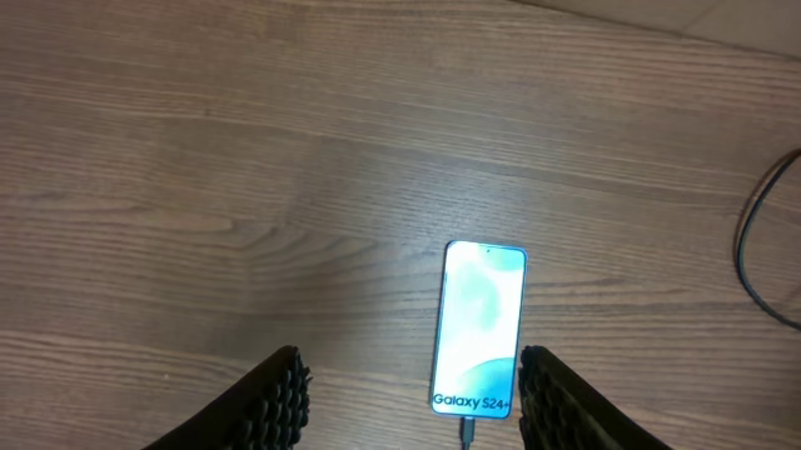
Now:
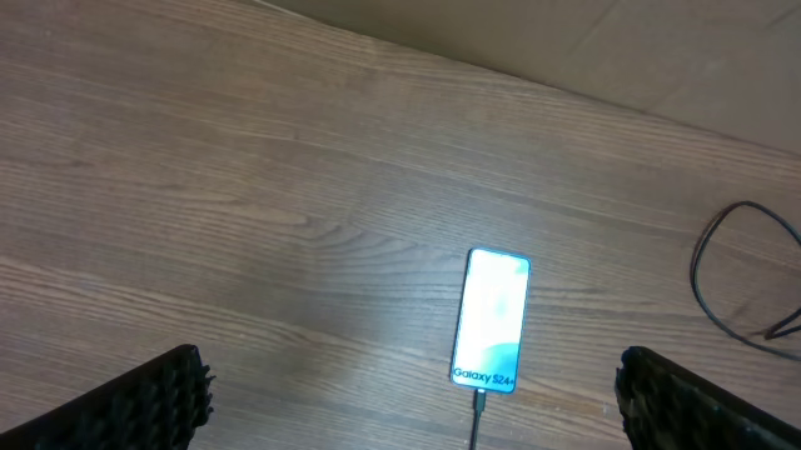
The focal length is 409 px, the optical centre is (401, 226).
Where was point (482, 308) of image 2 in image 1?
[466, 317]
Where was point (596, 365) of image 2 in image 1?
[611, 373]
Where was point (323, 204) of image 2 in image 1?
[251, 201]
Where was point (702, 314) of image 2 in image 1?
[748, 299]
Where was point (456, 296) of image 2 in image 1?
[432, 305]
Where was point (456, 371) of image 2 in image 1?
[436, 398]
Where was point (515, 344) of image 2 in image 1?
[508, 358]
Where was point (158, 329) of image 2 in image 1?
[59, 378]
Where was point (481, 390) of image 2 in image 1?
[468, 417]
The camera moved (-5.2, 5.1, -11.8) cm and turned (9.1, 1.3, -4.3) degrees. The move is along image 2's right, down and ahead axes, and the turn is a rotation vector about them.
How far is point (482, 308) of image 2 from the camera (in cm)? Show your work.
Same point in image 1: (466, 317)
Lens distortion: small
With the camera's turn undone = (466, 317) rotated by (-9.1, -1.3, 4.3) degrees = (450, 392)
Shift in y = 392 - 308 = 84 px
Pixels from centre = 392 - 226 = 166 px
Depth = (focal length × move down - pixels from centre × move ahead) / shift = (409 × 5.1 - 166 × (-11.8)) / 84 = (2085.9 - (-1958.8)) / 84 = 4044.7 / 84 = 48.2 cm
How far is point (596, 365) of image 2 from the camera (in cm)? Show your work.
Same point in image 1: (611, 373)
Lens distortion: small
With the camera's turn undone = (611, 373) rotated by (-9.1, -1.3, 4.3) degrees = (600, 466)
Shift in y = 466 - 365 = 101 px
Pixels from centre = 466 - 226 = 240 px
Depth = (focal length × move down - pixels from centre × move ahead) / shift = (409 × 5.1 - 240 × (-11.8)) / 101 = (2085.9 - (-2832)) / 101 = 4917.9 / 101 = 48.7 cm
